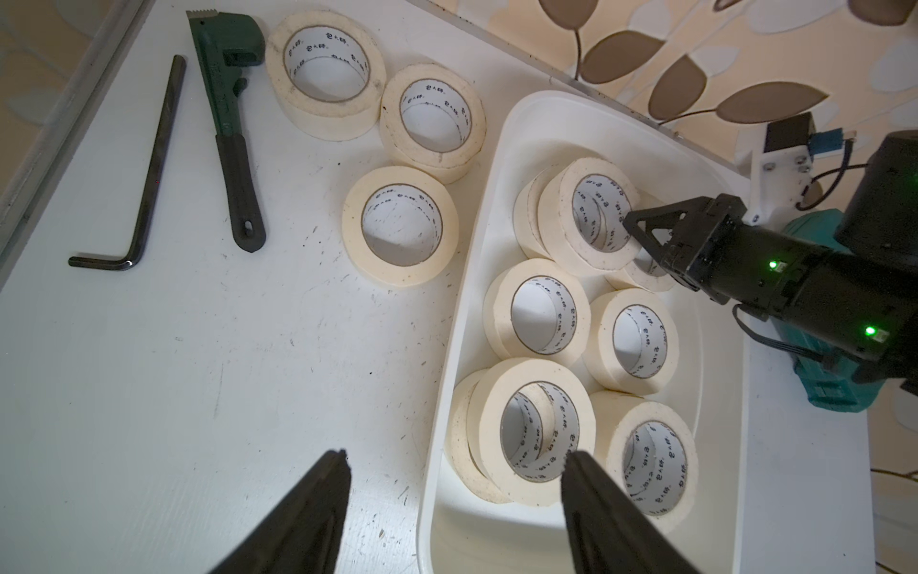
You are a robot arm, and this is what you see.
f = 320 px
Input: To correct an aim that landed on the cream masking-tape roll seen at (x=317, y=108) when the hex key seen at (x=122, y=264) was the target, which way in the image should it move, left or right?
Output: left
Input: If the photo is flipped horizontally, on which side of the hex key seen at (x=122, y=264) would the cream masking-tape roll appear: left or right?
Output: left
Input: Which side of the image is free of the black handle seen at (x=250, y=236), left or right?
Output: right
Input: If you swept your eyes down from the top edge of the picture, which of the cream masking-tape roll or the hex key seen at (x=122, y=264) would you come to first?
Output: the cream masking-tape roll
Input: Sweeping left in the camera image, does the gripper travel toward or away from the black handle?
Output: toward
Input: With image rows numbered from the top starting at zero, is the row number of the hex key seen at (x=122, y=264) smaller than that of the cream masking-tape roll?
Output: no
